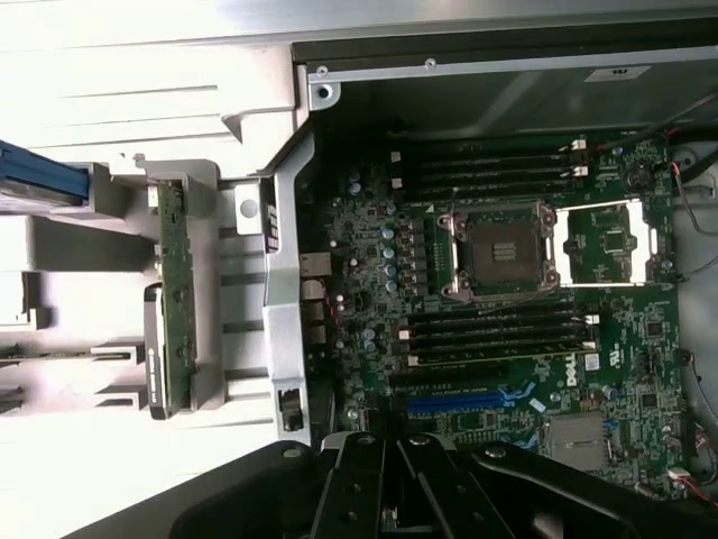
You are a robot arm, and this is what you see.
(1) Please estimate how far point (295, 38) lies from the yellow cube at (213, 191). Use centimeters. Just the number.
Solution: not visible
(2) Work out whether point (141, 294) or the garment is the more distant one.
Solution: not in the image
